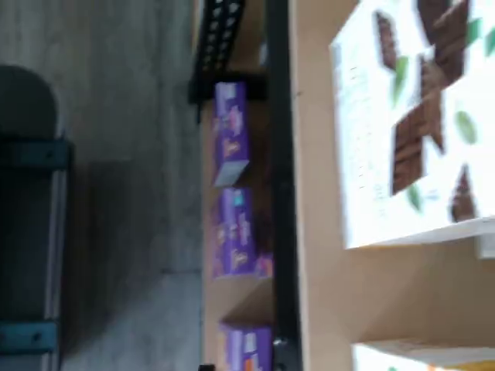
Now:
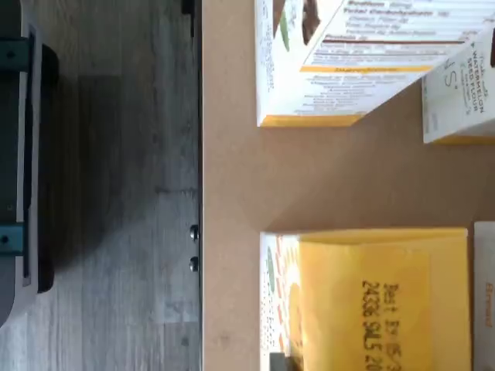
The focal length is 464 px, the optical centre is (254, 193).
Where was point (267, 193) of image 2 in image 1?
[357, 307]
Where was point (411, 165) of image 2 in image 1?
[473, 278]
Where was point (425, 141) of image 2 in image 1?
[483, 258]
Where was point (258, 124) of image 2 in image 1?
[349, 247]
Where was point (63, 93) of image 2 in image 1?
[72, 179]
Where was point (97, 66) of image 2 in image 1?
[106, 153]
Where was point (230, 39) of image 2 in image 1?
[319, 174]
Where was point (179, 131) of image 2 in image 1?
[185, 213]
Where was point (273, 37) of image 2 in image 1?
[389, 192]
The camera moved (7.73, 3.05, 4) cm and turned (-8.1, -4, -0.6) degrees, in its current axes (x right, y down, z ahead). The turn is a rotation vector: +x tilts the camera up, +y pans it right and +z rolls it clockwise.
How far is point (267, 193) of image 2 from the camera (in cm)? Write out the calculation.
Match in image 1: (357, 307)
Lens distortion: small
Corrected for the turn = (357, 307) rotated by (8.1, 4, 0.6) degrees = (388, 242)
Parallax in x = 388 − 267 = 121 px
Pixels from centre = 388 − 254 = 134 px
Depth = (focal length × move right − pixels from centre × move ahead) / parallax = (464 × 7.73 − 134 × 4) / 121 = (3586.72 − 536) / 121 = 3050.72 / 121 = 25.2 cm
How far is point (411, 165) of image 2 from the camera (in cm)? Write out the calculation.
Match in image 1: (473, 278)
Lens distortion: small
Corrected for the turn = (473, 278) rotated by (8.1, 4, 0.6) degrees = (509, 216)
Parallax in x = 509 − 411 = 98 px
Pixels from centre = 509 − 254 = 255 px
Depth = (focal length × move right − pixels from centre × move ahead) / parallax = (464 × 7.73 − 255 × 4) / 98 = (3586.72 − 1020) / 98 = 2566.72 / 98 = 26.2 cm
